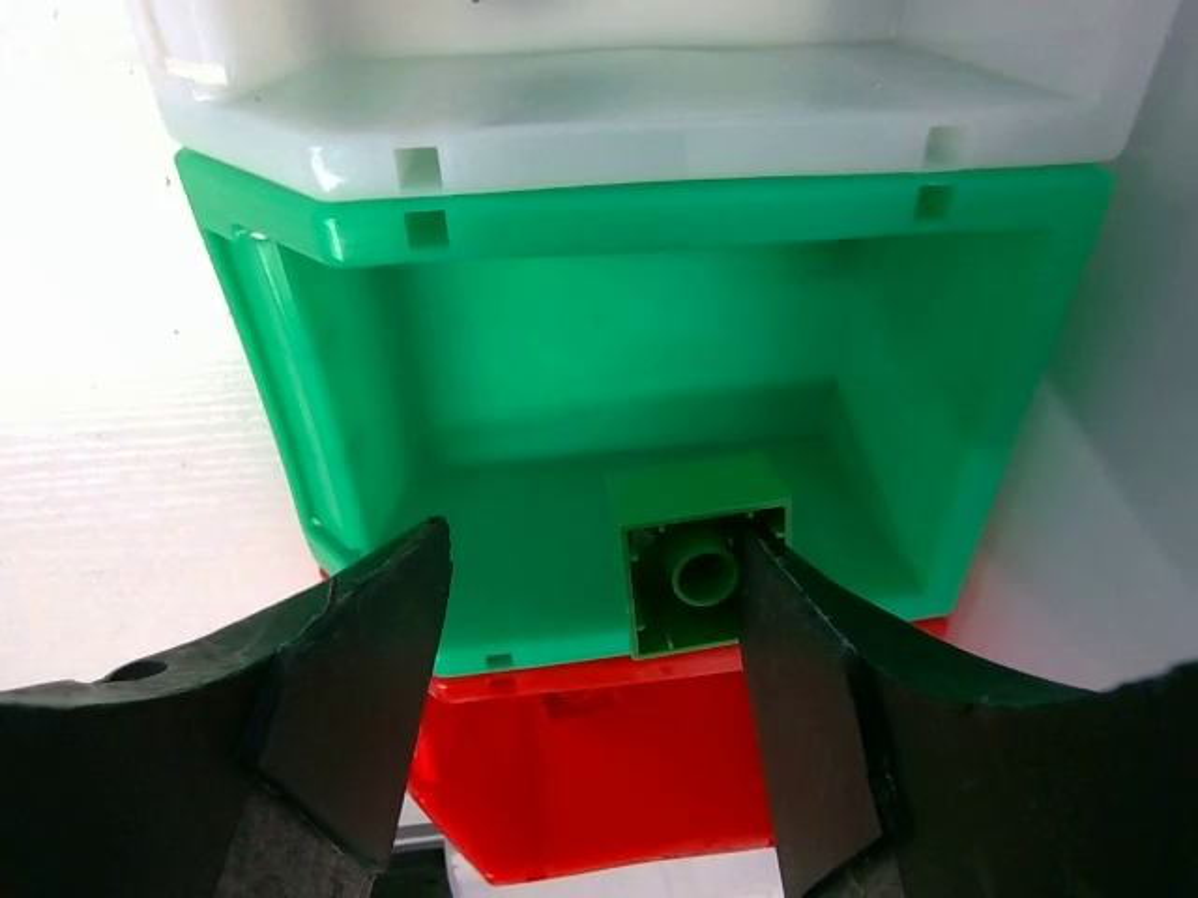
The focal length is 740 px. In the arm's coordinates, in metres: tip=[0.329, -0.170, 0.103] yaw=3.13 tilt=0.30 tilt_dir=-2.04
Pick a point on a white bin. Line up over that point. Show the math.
White bin: pixel (347, 98)
Spot straight below the gripper: (560, 338)
Offset right in the image ≈ -0.040 m
Offset up in the image ≈ 0.077 m
Image right, in the arm's axes = (cos(yaw), sin(yaw)) = (cos(3.13), sin(3.13)) = (-1.000, 0.012)
Image up, in the arm's axes = (-sin(yaw), cos(yaw)) = (-0.012, -1.000)
Move = offset right × image right + offset up × image up = -0.040 × (-1.000, 0.012) + 0.077 × (-0.012, -1.000) = (0.039, -0.077) m
Goal = tip + move = (0.329, -0.170) + (0.039, -0.077) = (0.368, -0.247) m
Distance to move = √(0.039² + (-0.077)²) = 0.086 m
Lined up before the move (within 0.02 m)? 0.086 ≥ 0.02, so no
